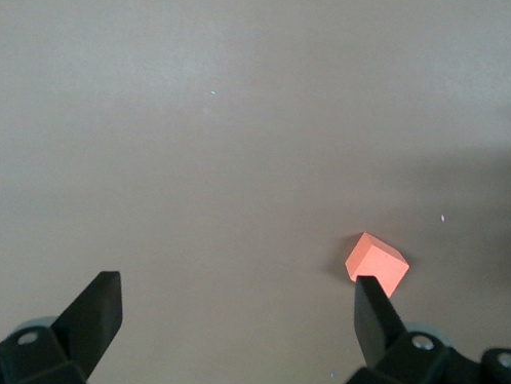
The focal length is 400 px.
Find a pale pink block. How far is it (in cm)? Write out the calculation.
Pixel: (374, 258)
Edges: (352, 252), (400, 280)
Apparent span = √((400 − 352)² + (280 − 252)²) = 56 px
Real span ≈ 7.6 cm
Distance from the camera = focal length × real span / apparent span = 400 × 7.6 / 56 = 54.3 cm
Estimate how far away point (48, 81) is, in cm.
61.7
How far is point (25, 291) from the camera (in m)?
0.658
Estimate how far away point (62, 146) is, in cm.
62.7
